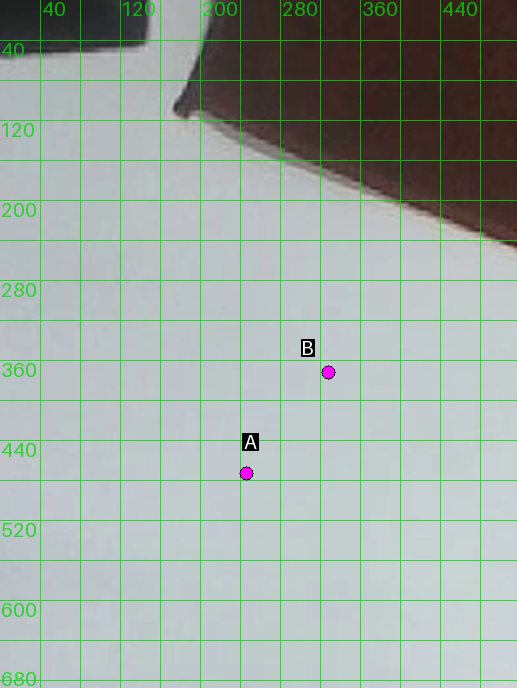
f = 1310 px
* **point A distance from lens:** 363mm.
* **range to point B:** 372mm.
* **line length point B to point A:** 37mm.
